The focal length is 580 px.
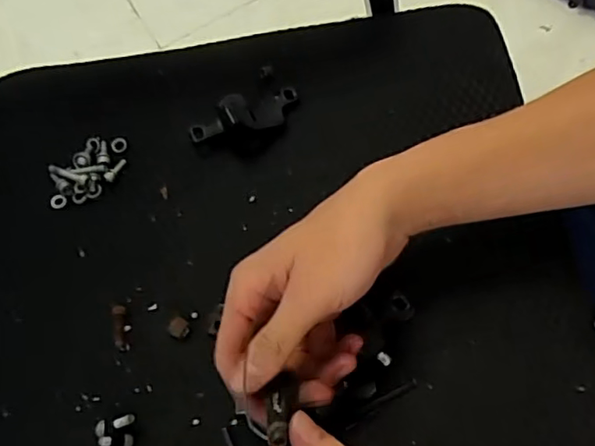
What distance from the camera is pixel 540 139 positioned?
0.297 meters

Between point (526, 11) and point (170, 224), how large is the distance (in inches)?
34.50

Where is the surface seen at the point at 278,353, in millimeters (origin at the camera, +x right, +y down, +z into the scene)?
(-9, 63, 281)

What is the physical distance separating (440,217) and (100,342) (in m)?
0.238

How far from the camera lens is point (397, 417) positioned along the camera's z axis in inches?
13.72

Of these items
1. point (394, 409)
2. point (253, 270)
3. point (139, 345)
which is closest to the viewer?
point (253, 270)

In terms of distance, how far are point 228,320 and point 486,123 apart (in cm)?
17.4

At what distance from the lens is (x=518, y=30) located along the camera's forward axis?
102.2 centimetres

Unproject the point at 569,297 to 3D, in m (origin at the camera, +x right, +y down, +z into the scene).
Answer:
(0.168, 0.046, 0.353)

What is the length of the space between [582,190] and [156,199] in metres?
0.282

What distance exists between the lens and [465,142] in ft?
1.002

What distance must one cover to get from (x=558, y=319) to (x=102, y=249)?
1.011 feet

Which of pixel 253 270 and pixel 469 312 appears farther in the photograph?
pixel 469 312

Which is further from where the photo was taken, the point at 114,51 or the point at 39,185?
the point at 114,51

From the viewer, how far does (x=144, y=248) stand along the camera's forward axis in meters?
0.412

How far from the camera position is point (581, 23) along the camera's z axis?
993 mm

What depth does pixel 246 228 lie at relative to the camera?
1.345 ft

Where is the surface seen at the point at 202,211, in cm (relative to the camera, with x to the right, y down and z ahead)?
(-6.8, -0.8, 41.7)

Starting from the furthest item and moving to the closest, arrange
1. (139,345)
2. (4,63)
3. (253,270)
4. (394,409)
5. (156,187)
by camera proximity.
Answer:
1. (4,63)
2. (156,187)
3. (139,345)
4. (394,409)
5. (253,270)

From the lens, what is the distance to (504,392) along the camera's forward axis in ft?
1.136

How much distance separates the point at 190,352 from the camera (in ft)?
1.251

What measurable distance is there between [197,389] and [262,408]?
9.3 cm

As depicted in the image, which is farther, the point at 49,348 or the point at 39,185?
the point at 39,185
